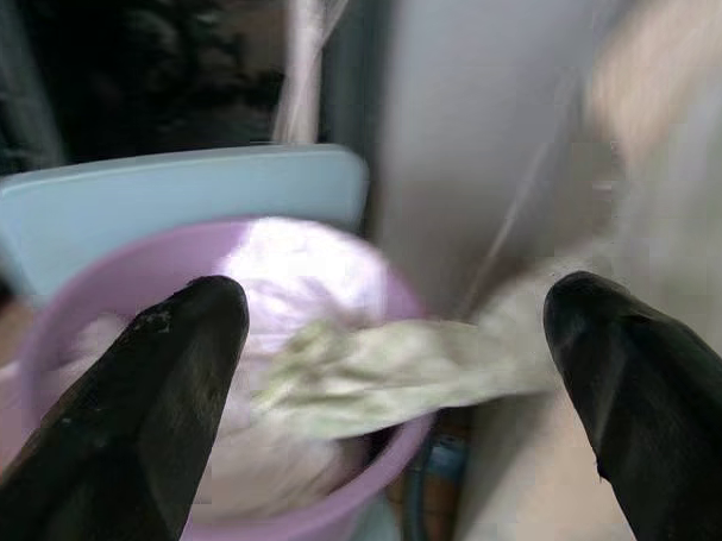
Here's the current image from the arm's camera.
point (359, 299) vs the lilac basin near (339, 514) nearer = The lilac basin near (339, 514).
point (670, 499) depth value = 2.6 inches.
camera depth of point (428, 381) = 13.6 inches.
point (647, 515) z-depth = 2.7 inches.
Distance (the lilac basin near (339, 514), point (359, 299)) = 8.9 inches.
